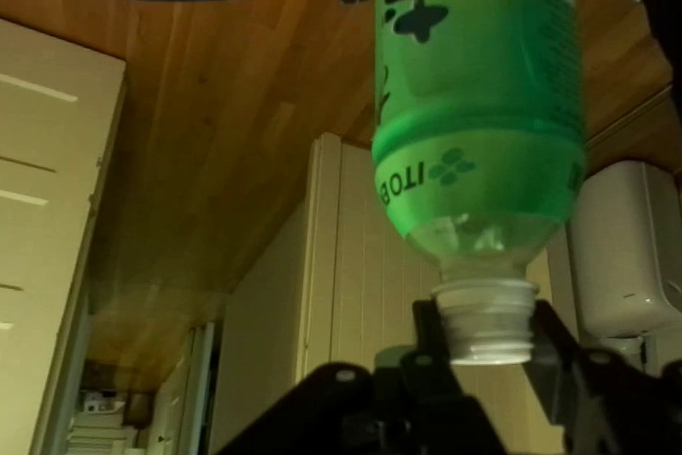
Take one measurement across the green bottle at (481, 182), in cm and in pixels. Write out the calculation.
True size ≈ 5.9 cm
Endpoints: (375, 182), (581, 182)
Apparent size = 581 − 375 = 206 px
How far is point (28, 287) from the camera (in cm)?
144.8
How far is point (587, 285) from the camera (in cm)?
211.4
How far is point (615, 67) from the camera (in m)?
1.725
